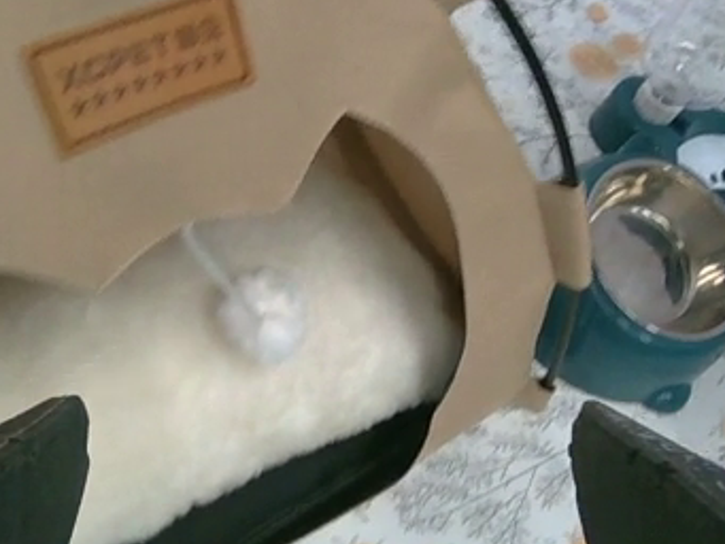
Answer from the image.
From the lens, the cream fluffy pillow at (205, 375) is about 36 centimeters away.
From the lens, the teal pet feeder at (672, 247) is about 56 centimeters away.
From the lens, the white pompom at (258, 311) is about 34 centimeters away.
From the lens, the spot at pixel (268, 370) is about 37 centimeters away.
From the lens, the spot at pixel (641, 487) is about 11 centimeters away.
